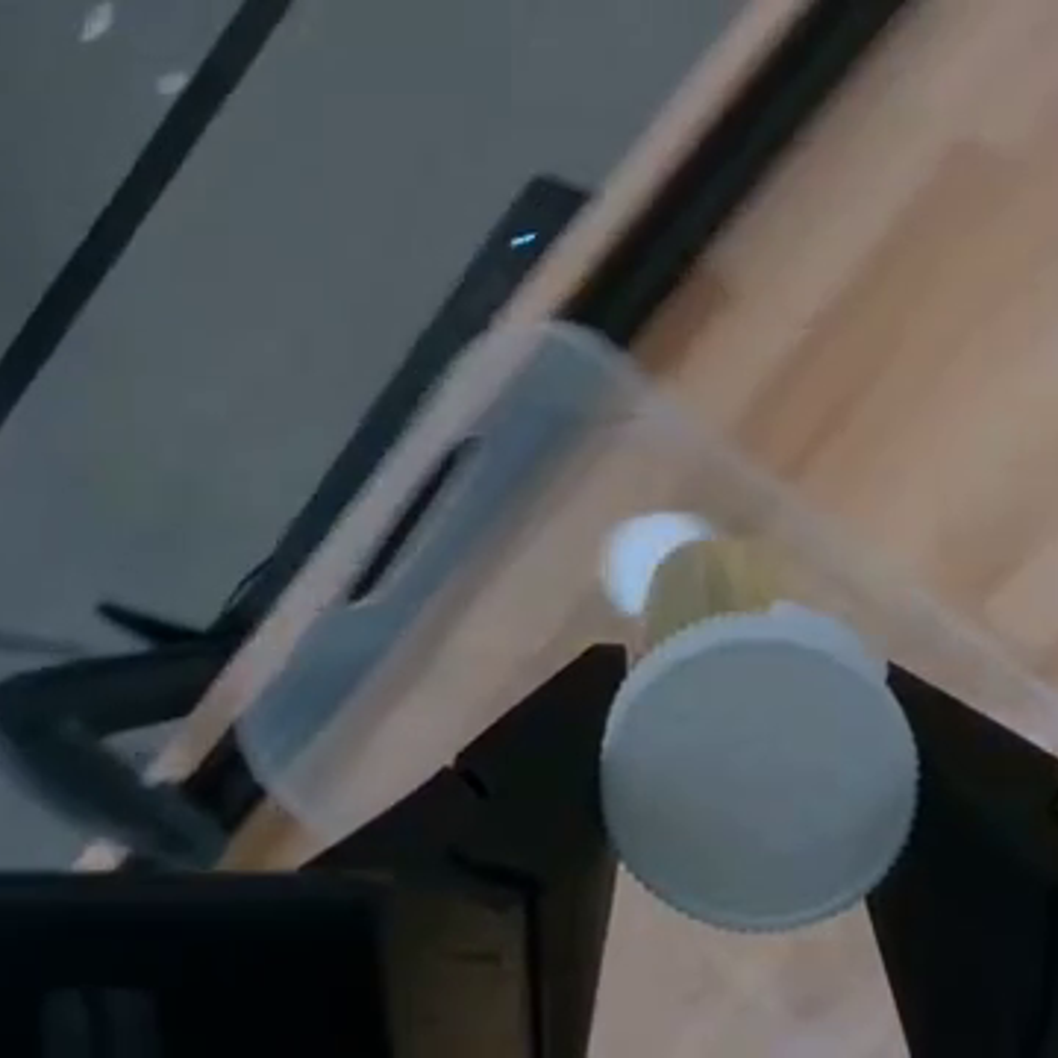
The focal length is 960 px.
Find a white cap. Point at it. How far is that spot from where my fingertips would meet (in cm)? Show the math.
Where the fingertips would meet: pixel (747, 704), depth ≈ 11.0 cm
White cap: pixel (759, 765), depth ≈ 8.2 cm
Forward = object depth - fingertip depth = 8.2 - 11.0 = -2.8 cm
Right of the fingertips ≈ -0.1 cm
Down from the fingertips ≈ 0.0 cm
Distance = √(forward² + right² + down²) = √((-2.8)² + (-0.1)² + 0.0²) = 2.8 cm
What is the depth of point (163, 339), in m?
1.174
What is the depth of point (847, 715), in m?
0.081
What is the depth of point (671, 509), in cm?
28.8
